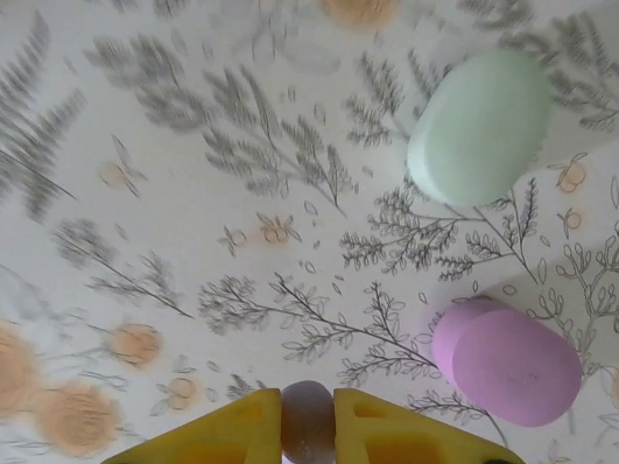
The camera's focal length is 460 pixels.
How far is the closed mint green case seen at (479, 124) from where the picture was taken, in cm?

16cm

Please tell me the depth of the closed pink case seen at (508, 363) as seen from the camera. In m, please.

0.17m

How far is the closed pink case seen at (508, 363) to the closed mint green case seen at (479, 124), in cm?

9cm

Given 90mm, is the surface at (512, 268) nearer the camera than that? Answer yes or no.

no

